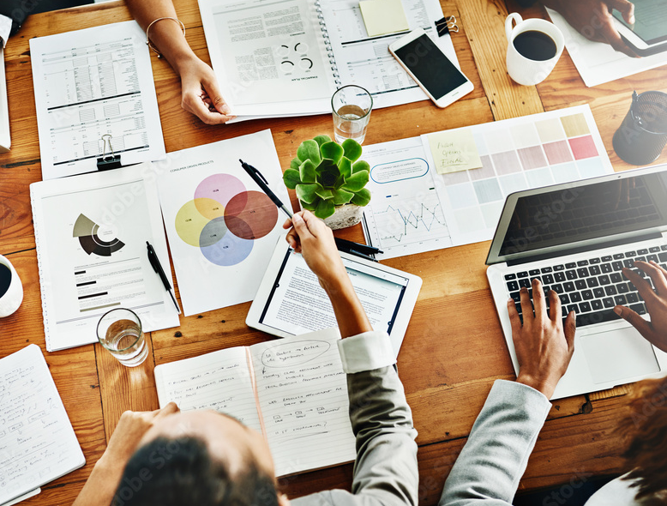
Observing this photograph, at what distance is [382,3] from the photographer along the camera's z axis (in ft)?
4.13

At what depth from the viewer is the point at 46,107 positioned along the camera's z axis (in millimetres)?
1168

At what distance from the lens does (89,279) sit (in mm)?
1030

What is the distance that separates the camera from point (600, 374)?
3.15ft

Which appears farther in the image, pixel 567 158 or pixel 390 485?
pixel 567 158

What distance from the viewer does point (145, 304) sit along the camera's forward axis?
101 centimetres

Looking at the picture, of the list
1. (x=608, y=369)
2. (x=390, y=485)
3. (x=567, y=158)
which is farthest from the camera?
(x=567, y=158)

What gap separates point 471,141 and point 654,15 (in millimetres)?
566

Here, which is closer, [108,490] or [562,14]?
[108,490]

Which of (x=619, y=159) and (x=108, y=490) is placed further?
(x=619, y=159)

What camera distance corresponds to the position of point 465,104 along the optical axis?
46.6 inches

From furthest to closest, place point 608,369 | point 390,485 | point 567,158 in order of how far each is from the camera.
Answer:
point 567,158
point 608,369
point 390,485

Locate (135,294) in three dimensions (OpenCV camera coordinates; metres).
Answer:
(-0.41, 0.09, 1.02)

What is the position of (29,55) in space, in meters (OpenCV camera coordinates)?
(-0.74, -0.48, 1.21)

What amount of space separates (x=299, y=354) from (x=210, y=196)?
1.31 feet

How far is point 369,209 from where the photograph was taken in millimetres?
1095

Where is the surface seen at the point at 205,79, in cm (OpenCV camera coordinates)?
(-29, -40, 116)

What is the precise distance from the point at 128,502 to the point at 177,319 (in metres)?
0.40

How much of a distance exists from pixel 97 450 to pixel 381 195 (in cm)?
76

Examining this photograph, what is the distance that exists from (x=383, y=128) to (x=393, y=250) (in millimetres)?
301

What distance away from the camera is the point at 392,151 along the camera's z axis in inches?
44.9

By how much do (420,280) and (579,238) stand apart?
33 cm

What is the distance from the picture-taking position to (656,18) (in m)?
1.22
